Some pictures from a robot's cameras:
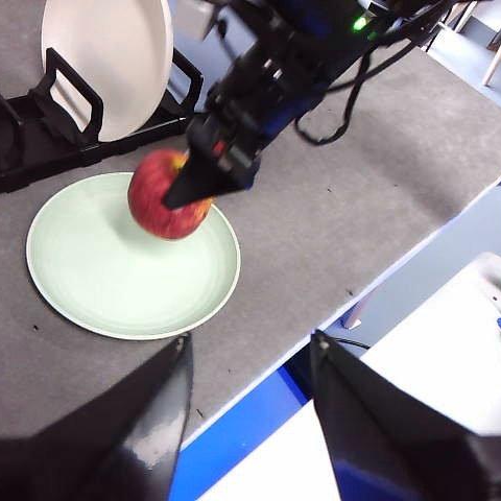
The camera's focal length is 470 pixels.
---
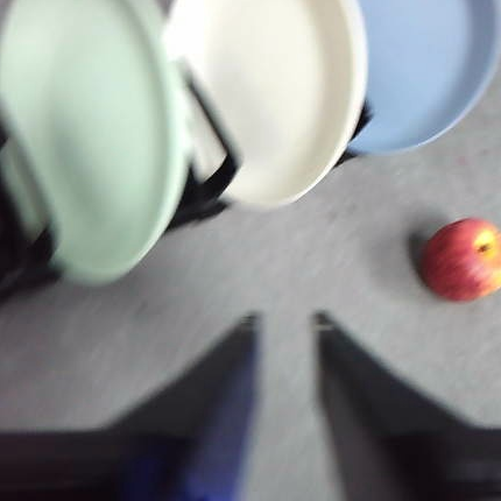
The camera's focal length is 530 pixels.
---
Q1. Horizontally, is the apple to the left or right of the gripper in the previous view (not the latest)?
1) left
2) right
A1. 1) left

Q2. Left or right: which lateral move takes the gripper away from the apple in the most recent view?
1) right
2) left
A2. 2) left

